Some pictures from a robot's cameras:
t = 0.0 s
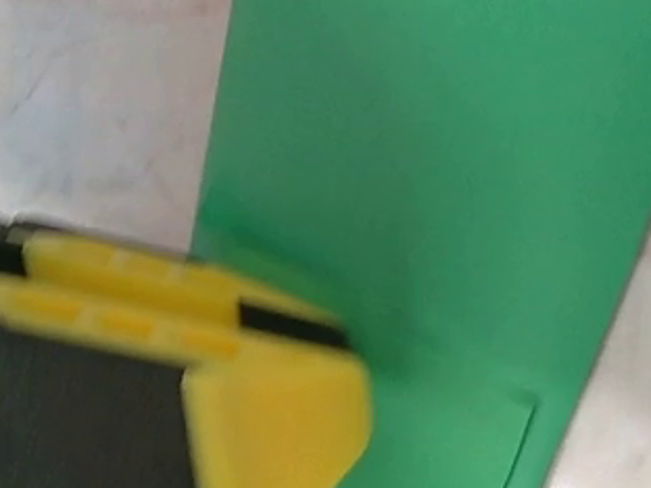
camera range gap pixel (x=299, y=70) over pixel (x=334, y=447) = 4 cm.
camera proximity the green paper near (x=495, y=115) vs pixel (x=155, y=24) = The green paper near (x=495, y=115).
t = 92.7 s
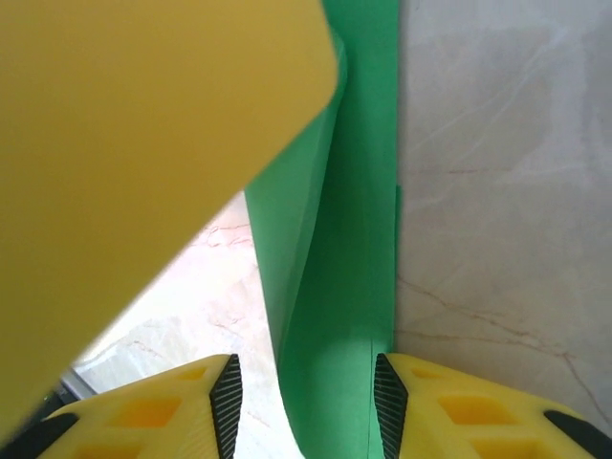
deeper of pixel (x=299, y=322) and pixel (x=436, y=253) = Pixel (x=299, y=322).
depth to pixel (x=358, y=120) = 8 cm.
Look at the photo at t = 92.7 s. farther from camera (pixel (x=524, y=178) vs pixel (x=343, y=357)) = Pixel (x=343, y=357).
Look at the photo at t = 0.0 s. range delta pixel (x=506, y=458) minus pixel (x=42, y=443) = 3 cm.
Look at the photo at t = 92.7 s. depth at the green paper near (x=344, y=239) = 9 cm.
